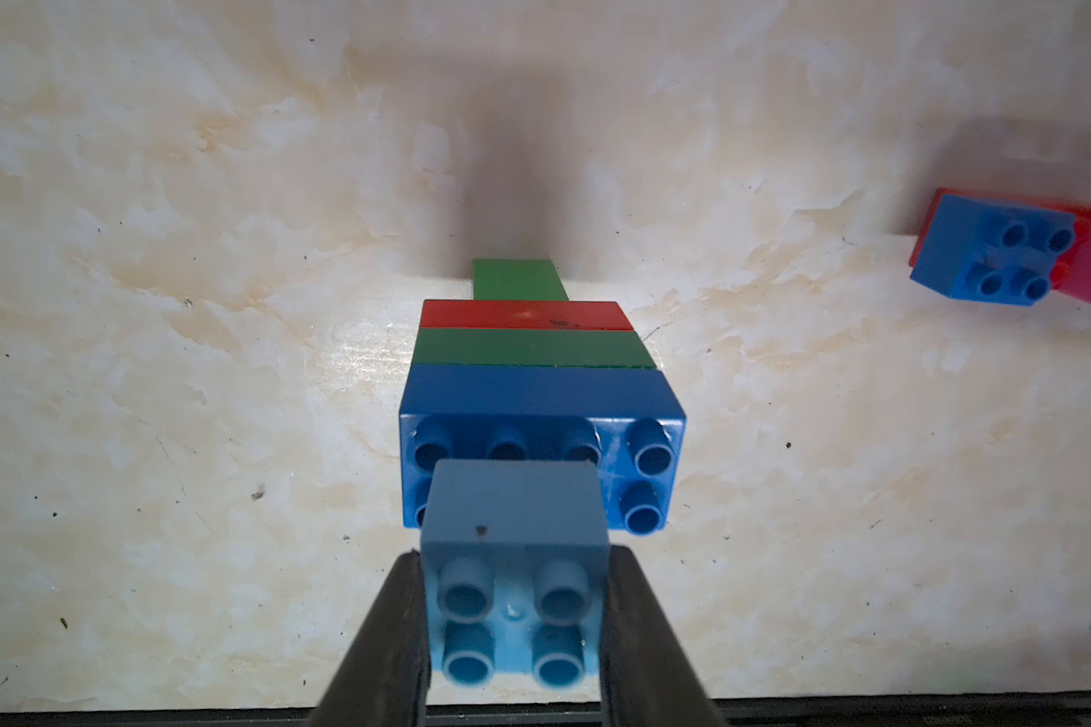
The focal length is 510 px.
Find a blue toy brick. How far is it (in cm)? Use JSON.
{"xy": [601, 415], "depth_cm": 11.2}
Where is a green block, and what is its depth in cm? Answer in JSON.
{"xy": [441, 346], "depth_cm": 13.5}
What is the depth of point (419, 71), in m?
0.173
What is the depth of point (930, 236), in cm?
19.2
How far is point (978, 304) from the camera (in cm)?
22.6
